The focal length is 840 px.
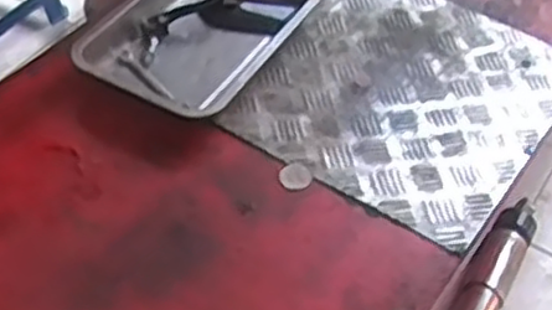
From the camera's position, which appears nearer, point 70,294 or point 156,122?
point 70,294

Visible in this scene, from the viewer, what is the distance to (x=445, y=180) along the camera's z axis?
0.968 meters

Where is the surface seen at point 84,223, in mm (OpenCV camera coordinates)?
(-202, 73, 906)

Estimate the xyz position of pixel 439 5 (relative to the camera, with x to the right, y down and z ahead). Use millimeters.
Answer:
(228, -208, 1162)

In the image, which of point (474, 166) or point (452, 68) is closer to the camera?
point (474, 166)

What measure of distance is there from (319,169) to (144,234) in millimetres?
215

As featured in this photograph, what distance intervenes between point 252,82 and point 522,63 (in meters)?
0.356

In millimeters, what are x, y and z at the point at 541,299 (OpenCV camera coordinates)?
(344, 188, 1068)

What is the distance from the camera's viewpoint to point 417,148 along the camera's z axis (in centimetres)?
100.1

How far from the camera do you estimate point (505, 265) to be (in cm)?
104.3

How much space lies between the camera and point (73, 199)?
929mm

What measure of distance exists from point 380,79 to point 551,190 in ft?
1.069

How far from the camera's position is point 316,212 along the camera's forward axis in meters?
0.928

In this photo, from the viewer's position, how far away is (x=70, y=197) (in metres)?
0.929

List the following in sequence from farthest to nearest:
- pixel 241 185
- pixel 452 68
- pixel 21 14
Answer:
pixel 21 14 > pixel 452 68 > pixel 241 185

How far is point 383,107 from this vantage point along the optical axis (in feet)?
3.423

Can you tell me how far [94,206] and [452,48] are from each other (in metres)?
0.511

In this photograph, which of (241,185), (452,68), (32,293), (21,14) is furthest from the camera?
(21,14)

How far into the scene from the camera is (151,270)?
873 mm

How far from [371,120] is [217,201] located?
0.224 metres

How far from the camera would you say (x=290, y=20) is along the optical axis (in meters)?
1.099

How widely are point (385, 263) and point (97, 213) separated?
312 mm

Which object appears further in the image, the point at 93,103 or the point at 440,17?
the point at 440,17
